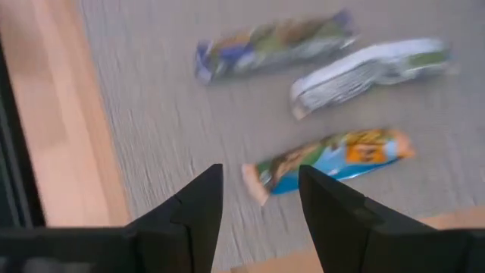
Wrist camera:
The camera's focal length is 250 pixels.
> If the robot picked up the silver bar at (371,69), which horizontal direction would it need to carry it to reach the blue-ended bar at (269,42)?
left
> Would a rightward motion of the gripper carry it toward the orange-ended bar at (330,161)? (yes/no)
Yes
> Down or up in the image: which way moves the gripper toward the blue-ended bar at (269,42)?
up
